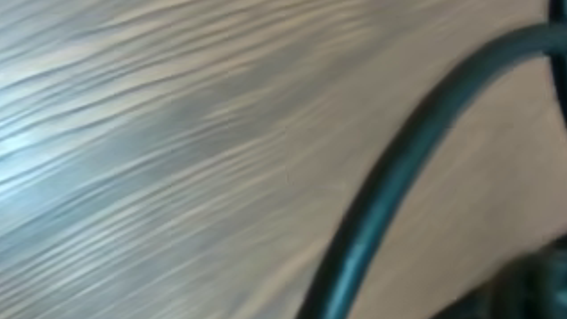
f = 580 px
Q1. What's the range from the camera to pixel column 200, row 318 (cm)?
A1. 30.2 cm

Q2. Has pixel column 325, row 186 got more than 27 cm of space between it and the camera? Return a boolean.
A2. true

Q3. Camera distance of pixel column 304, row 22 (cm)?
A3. 36.5 cm

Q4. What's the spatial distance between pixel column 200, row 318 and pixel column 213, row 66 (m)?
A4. 0.140 m

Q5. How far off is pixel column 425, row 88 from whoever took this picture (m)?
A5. 0.403 m

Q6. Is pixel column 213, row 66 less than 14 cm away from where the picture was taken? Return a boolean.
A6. false

